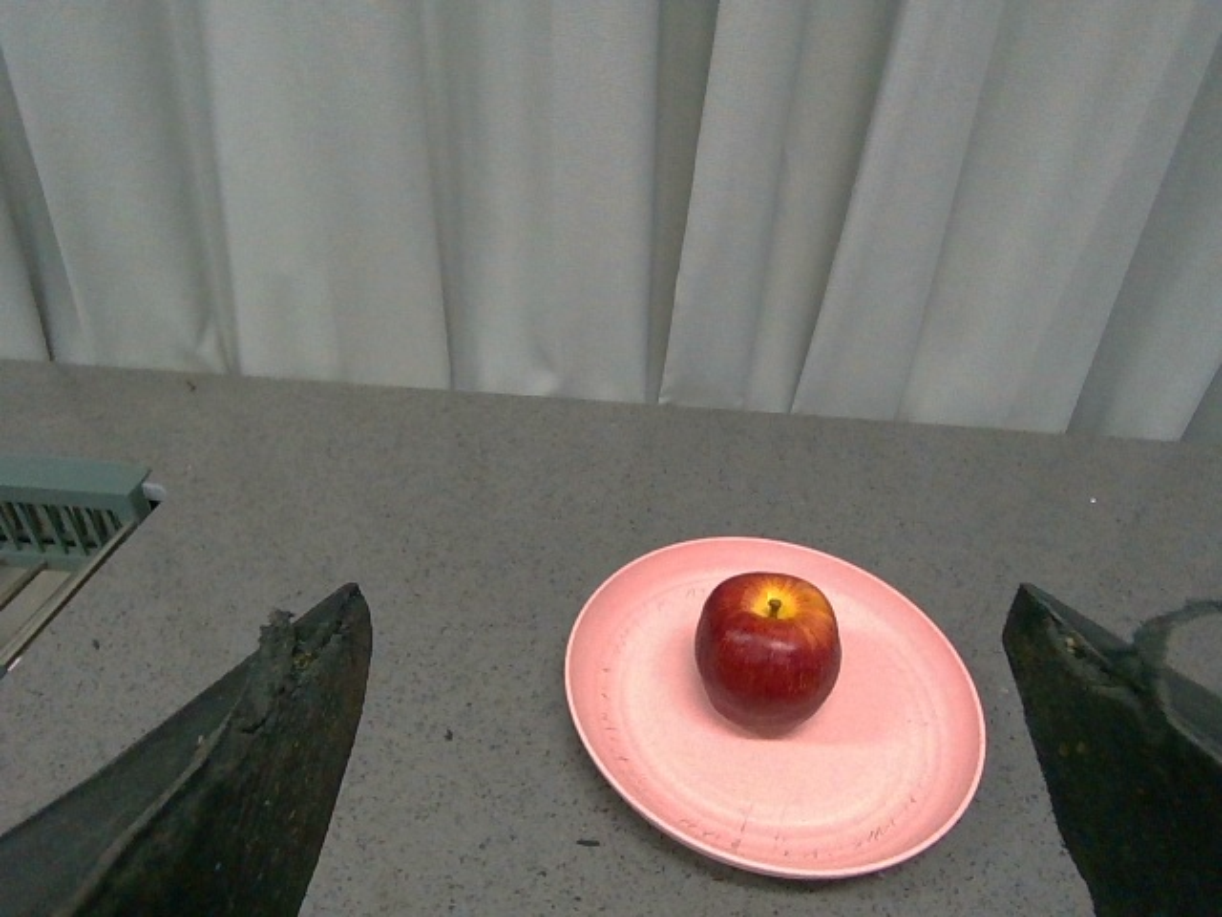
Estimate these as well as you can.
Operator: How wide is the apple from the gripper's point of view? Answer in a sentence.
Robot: A grasp on the apple requires a jaw opening of about 74 mm.
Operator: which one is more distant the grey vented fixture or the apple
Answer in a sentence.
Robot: Of the grey vented fixture and the apple, the more distant from the viewpoint is the grey vented fixture.
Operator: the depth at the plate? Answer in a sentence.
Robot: In camera coordinates, the plate has a depth of 399 mm.
